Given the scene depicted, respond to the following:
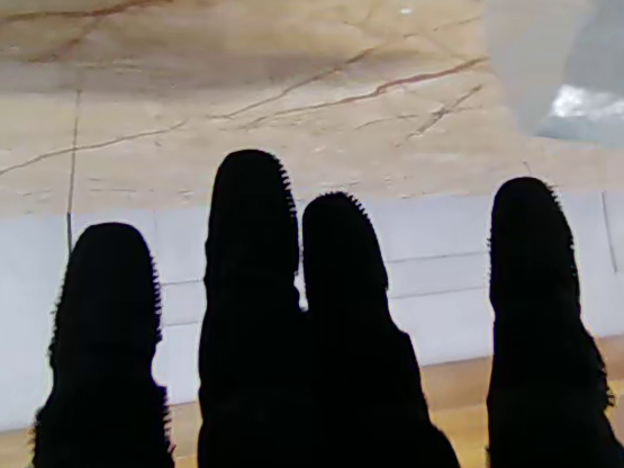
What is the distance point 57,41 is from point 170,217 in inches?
10.36

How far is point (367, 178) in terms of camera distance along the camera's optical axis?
349 millimetres

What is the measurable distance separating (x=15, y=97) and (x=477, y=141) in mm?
190

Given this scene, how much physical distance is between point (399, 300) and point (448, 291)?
3.8 centimetres

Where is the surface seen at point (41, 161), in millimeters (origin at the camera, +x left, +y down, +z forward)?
(114, -32, 274)

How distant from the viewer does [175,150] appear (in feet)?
0.87

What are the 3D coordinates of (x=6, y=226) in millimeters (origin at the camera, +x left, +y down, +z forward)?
(186, -6, 402)

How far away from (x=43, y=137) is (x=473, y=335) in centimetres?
32.8

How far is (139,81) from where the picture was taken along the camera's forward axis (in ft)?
0.62

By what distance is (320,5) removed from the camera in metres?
0.14

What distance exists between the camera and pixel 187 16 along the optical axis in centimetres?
14.8

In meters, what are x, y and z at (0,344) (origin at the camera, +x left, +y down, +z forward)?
(0.185, 0.065, 0.404)

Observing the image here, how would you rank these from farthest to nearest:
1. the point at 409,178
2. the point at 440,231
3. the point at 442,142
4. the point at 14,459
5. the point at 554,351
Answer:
the point at 440,231, the point at 14,459, the point at 409,178, the point at 442,142, the point at 554,351

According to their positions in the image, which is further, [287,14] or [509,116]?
[509,116]

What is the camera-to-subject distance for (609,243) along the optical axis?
479 mm

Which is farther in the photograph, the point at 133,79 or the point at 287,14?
the point at 133,79

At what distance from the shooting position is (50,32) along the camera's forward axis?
0.505ft

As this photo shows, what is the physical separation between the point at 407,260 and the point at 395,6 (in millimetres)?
320

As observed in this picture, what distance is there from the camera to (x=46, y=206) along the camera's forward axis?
372 mm

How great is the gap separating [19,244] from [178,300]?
102 millimetres

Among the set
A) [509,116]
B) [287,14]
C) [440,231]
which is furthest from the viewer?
[440,231]

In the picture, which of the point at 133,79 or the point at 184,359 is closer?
the point at 133,79

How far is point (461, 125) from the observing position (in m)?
0.25
